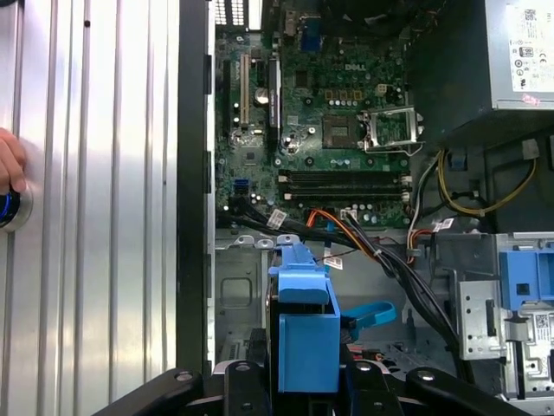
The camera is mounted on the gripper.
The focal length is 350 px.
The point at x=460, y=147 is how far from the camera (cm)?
40.6 cm
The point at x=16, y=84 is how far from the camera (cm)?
42.1 cm
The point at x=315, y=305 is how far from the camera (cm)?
11.9 cm
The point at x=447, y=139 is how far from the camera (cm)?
37.4 cm
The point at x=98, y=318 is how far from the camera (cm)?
40.5 cm
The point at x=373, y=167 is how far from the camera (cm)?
42.3 cm
